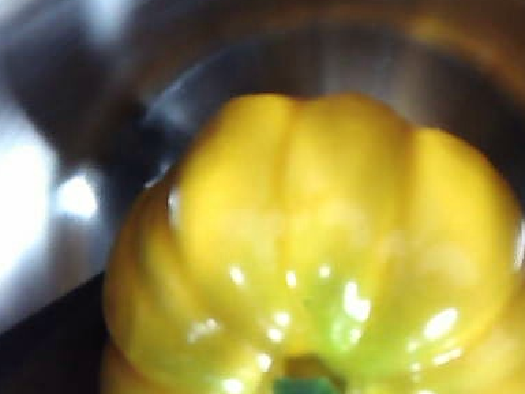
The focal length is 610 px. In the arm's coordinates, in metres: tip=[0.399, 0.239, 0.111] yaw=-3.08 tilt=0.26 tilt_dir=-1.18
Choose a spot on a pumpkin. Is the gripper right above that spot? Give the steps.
Pumpkin: pixel (340, 284)
Spot straight below the gripper: (333, 278)
Error right in the picture ≈ 0.004 m
Error up in the picture ≈ 0.018 m
Picture right, in the arm's axes = (cos(yaw), sin(yaw)) = (cos(-3.08), sin(-3.08)) = (-0.998, -0.062)
Picture up, in the arm's axes = (-sin(yaw), cos(yaw)) = (0.062, -0.998)
Move = error right × picture right + error up × picture up = 0.004 × (-0.998, -0.062) + 0.018 × (0.062, -0.998) = (-0.003, -0.018) m
New position = tip + move = (0.399, 0.239) + (-0.003, -0.018) = (0.396, 0.221) m
Distance to move = √((-0.003)² + (-0.018)²) = 0.018 m
Lined up (within 0.02 m)? 0.018 < 0.02, so yes
